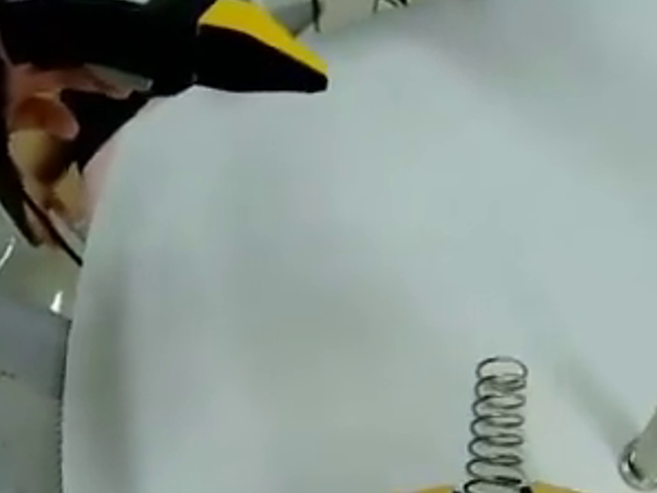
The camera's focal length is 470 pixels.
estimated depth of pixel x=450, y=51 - 322 millimeters
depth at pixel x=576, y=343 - 131 millimeters
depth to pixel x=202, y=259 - 229 millimeters
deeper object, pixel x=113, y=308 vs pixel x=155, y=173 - pixel x=155, y=173
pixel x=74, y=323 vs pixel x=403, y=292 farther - pixel x=74, y=323
